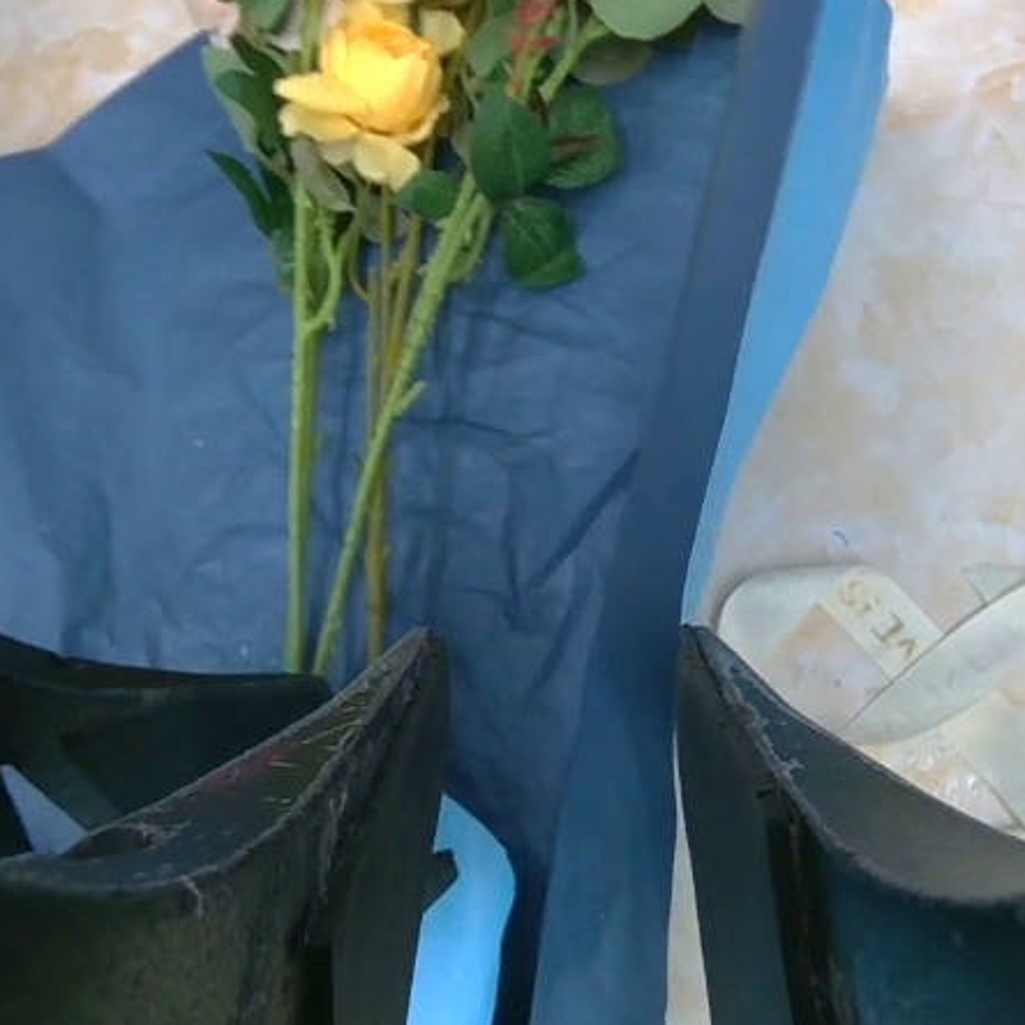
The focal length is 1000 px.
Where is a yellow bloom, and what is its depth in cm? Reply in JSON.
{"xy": [365, 105], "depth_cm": 35.6}
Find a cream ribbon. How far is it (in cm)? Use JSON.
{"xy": [949, 666], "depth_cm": 32.4}
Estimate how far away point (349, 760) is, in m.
0.092
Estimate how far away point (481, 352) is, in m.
0.392
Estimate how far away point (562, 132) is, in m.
0.377
